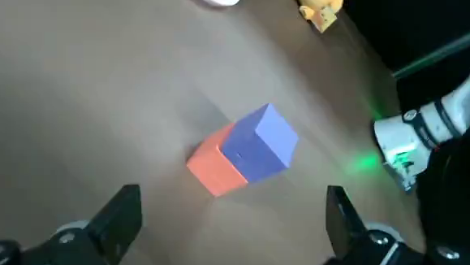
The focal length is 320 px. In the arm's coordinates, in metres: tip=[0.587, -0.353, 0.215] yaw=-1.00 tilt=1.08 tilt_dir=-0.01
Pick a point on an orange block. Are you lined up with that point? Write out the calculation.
Orange block: at (209, 164)
Where the gripper would land if lowered straight down: (71, 256)
Offset right in the image ≈ 0.113 m
Offset up in the image ≈ 0.117 m
Image right, in the arm's axes = (cos(yaw), sin(yaw)) = (cos(-1.00), sin(-1.00)) = (0.540, -0.841)
Image up, in the arm's axes = (-sin(yaw), cos(yaw)) = (0.841, 0.540)
Move = offset right * image right + offset up * image up = 0.113 * (0.540, -0.841) + 0.117 * (0.841, 0.540) = (0.159, -0.032) m
Goal = tip + move = (0.587, -0.353) + (0.159, -0.032) = (0.746, -0.385) m
Length of the move = sqrt(0.159^2 + (-0.032)^2) = 0.162 m
Lined up (within 0.02 m)? 0.162 >= 0.02, so no
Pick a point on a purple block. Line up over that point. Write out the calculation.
Purple block: at (260, 145)
Where the gripper would land if lowered straight down: (71, 256)
Offset right in the image ≈ 0.119 m
Offset up in the image ≈ 0.114 m
Image right, in the arm's axes = (cos(yaw), sin(yaw)) = (cos(-1.00), sin(-1.00)) = (0.540, -0.841)
Image up, in the arm's axes = (-sin(yaw), cos(yaw)) = (0.841, 0.540)
Move = offset right * image right + offset up * image up = 0.119 * (0.540, -0.841) + 0.114 * (0.841, 0.540) = (0.160, -0.039) m
Goal = tip + move = (0.587, -0.353) + (0.160, -0.039) = (0.747, -0.392) m
Length of the move = sqrt(0.160^2 + (-0.039)^2) = 0.165 m
Lined up already (within 0.02 m)? 0.165 >= 0.02, so no
